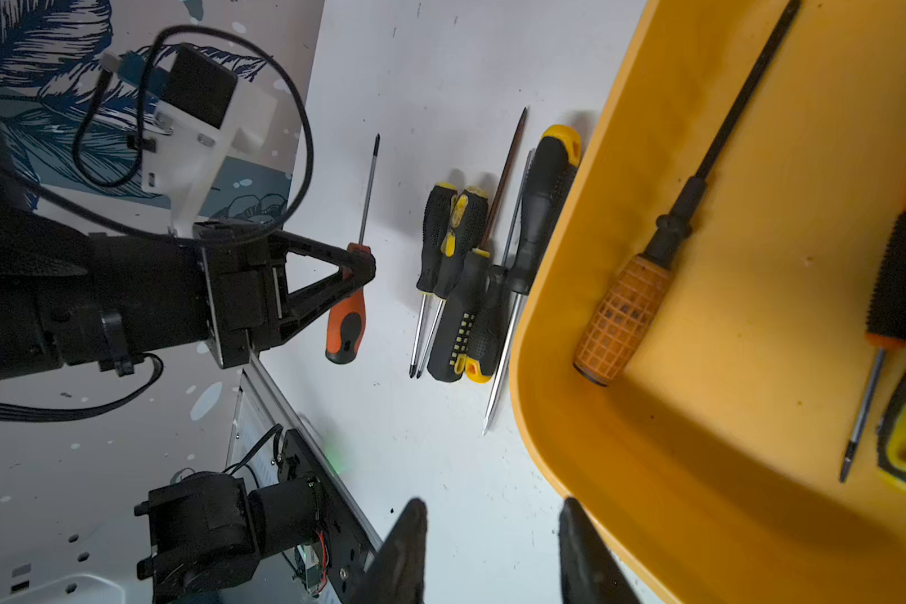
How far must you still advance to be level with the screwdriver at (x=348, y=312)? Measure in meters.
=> About 0.169 meters.
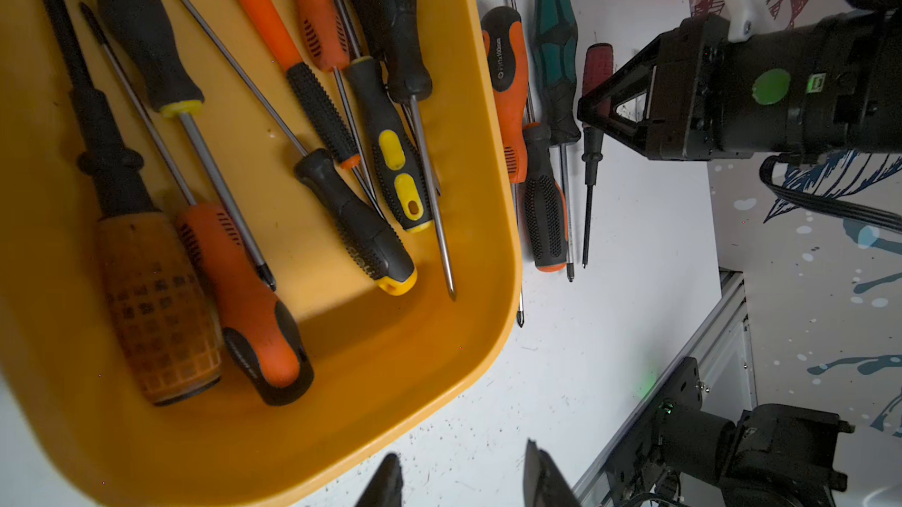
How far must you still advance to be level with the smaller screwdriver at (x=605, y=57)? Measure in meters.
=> About 0.232 meters.
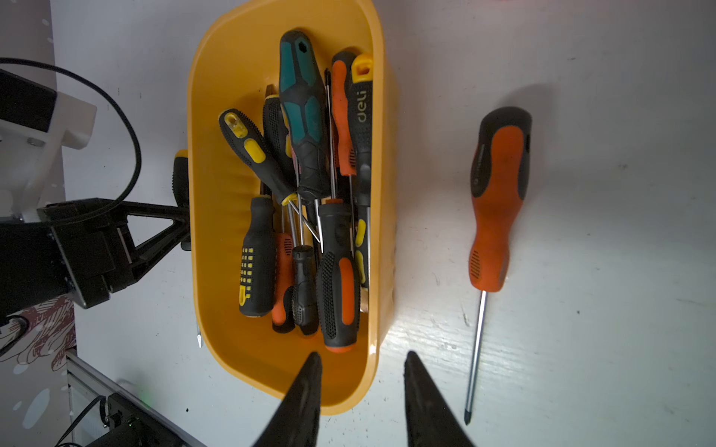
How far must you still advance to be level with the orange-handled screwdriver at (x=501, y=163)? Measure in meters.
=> About 0.074 meters.
